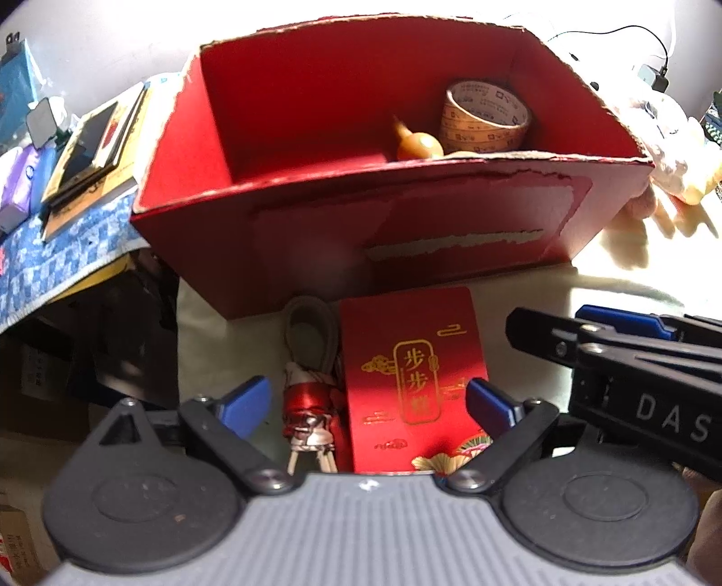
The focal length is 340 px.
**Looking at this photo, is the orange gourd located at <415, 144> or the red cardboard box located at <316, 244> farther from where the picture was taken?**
The orange gourd

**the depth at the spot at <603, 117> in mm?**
174 millimeters

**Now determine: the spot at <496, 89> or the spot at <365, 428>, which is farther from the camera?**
The spot at <496, 89>

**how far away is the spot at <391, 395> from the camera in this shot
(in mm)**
180 millimeters

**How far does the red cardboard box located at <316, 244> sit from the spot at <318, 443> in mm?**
106 millimeters

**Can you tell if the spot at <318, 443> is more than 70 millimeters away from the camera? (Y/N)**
Y

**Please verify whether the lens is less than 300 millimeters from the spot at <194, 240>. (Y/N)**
Y

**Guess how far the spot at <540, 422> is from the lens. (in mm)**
80 millimeters

